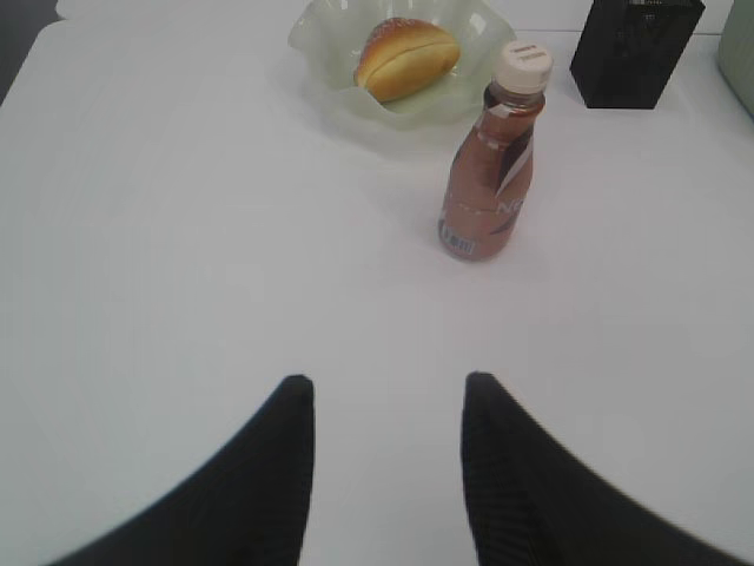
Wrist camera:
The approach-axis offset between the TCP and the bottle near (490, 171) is 272mm.
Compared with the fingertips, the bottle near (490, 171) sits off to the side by 70mm to the right.
